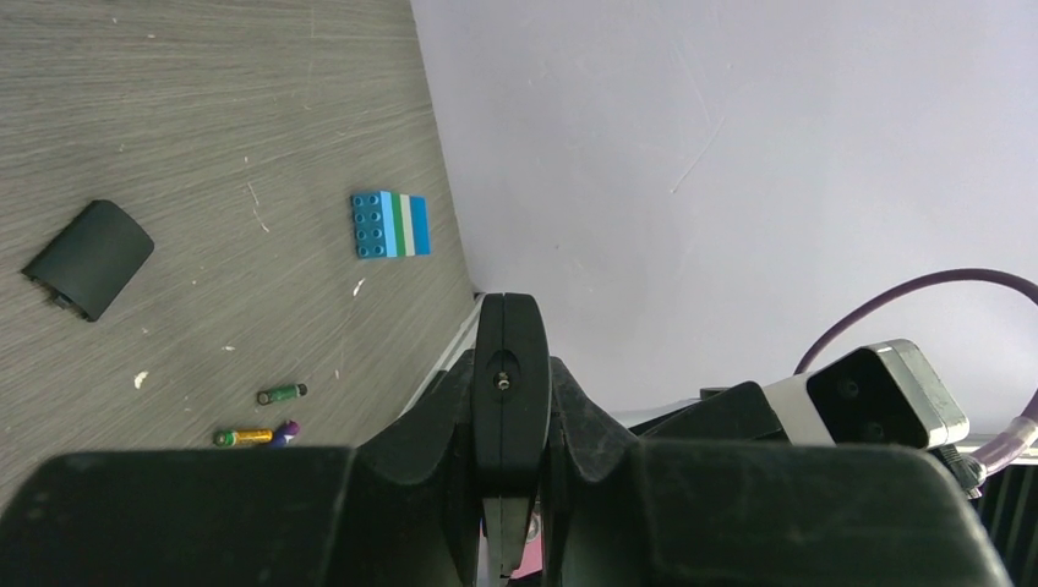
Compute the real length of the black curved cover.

about 57 mm

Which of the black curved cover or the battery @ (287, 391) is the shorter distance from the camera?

the black curved cover

